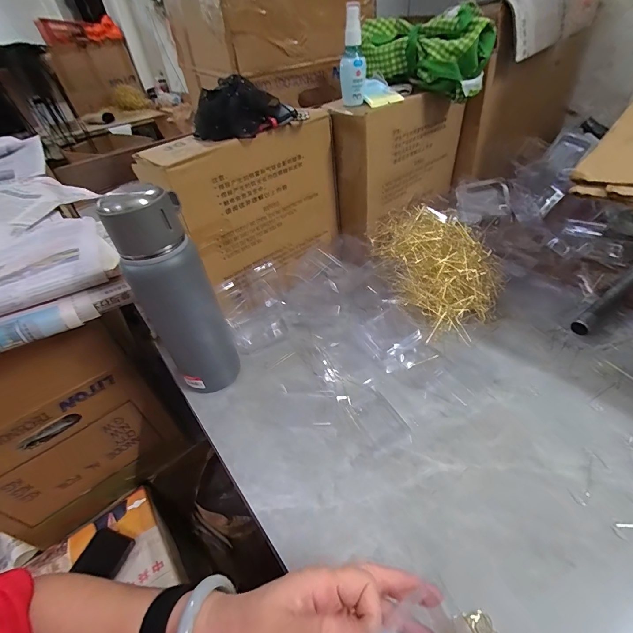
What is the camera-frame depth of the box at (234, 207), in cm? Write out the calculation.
Opposite edges: (138, 179), (329, 117)
True span across the line of sight ≈ 33.4 cm
Span in pixels = √((329 - 138)² + (179 - 117)²) = 201 px
Focal length ≈ 330 px
Depth = focal length · true span / span in pixels = 330 · 33.4 / 201 = 54.8 cm
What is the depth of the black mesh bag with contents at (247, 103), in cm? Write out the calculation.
Opposite edges: (193, 124), (300, 114)
True span across the line of sight ≈ 14.6 cm
Span in pixels = √((300 - 193)² + (124 - 114)²) = 107 px
Depth = focal length · true span / span in pixels = 330 · 14.6 / 107 = 45.0 cm
